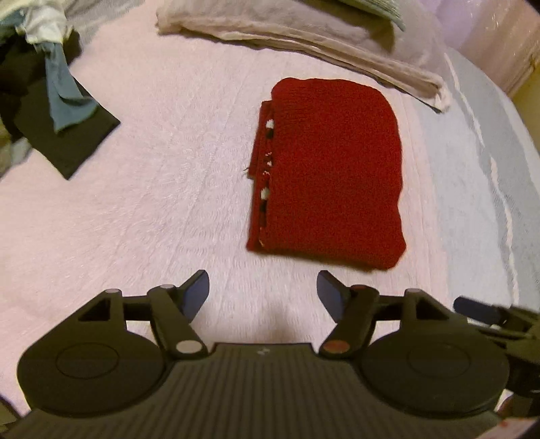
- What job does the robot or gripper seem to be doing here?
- Folding a piece of cloth
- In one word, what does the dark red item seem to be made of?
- Fabric
- Please report the distance between the lens and the spot at <304, 44>. (Unit: inches) Roughly is fine.
- 18 inches
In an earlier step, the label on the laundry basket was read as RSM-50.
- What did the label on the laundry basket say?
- The label on the laundry basket said RSM-50.
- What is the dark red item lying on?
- The dark red item is lying on a pale pink sheet.
